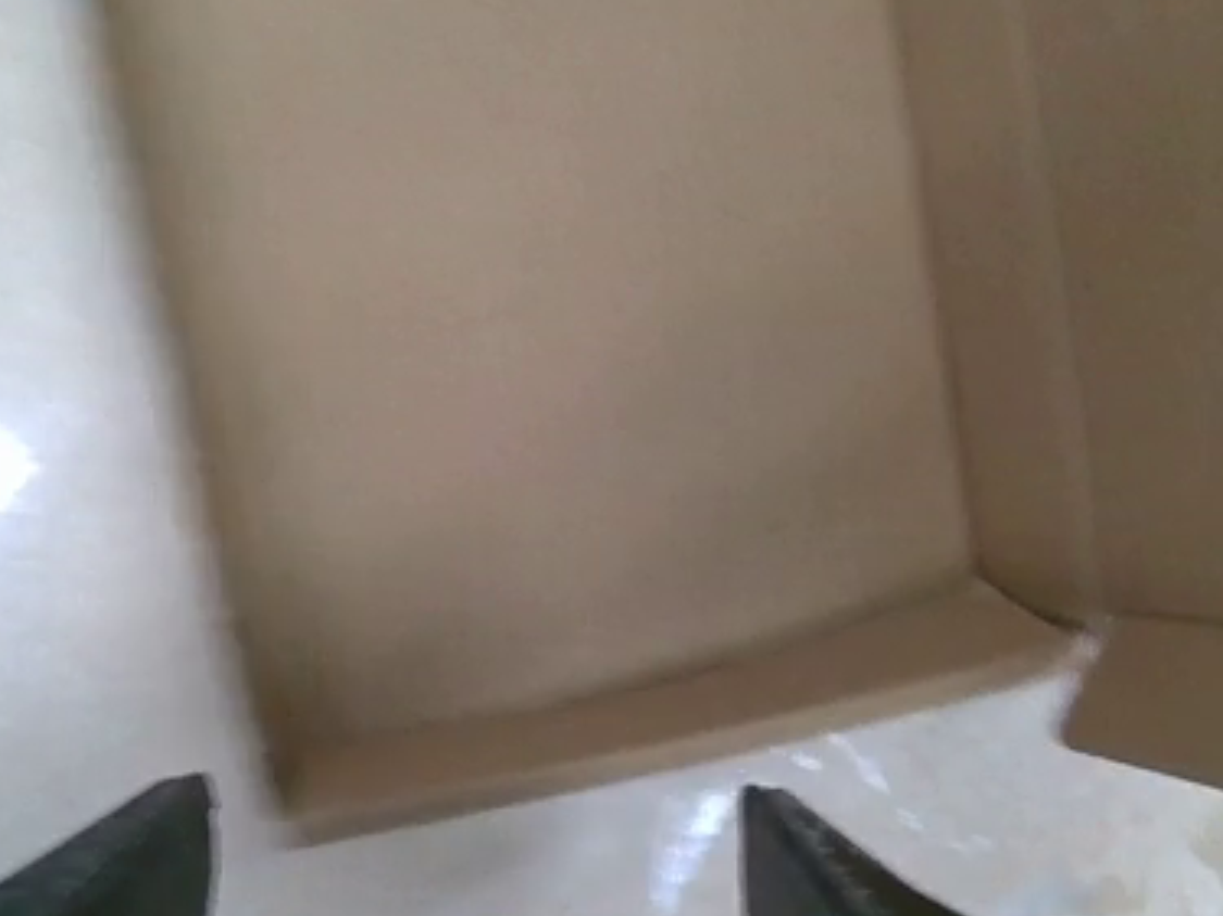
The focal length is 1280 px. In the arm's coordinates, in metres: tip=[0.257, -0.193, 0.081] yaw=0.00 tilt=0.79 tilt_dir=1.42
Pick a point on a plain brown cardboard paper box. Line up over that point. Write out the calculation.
Plain brown cardboard paper box: at (758, 278)
Going straight down, the gripper lands at: (429, 714)
Error right in the image ≈ 0.057 m
Error up in the image ≈ 0.075 m
Image right, in the arm's axes = (cos(yaw), sin(yaw)) = (cos(0.00), sin(0.00)) = (1.000, 0.000)
Image up, in the arm's axes = (-sin(yaw), cos(yaw)) = (0.000, 1.000)
Move = error right × image right + error up × image up = 0.057 × (1.000, 0.000) + 0.075 × (0.000, 1.000) = (0.057, 0.075) m
Goal = tip + move = (0.257, -0.193) + (0.057, 0.075) = (0.314, -0.118) m
Distance to move = √(0.057² + 0.075²) = 0.094 m
Lined up already (within 0.02 m)? 0.094 ≥ 0.02, so no
